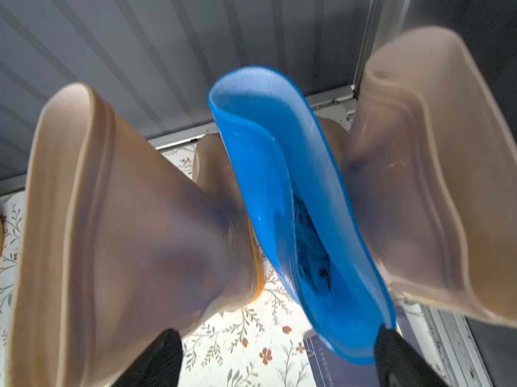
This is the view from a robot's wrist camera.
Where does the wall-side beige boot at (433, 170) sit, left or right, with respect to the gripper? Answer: Right.
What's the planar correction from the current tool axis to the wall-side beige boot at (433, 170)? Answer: 7.5 centimetres to the right, 3.2 centimetres up.
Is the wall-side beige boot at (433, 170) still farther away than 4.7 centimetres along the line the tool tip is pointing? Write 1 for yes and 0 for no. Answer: 1
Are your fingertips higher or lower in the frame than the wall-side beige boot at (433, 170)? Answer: Lower.
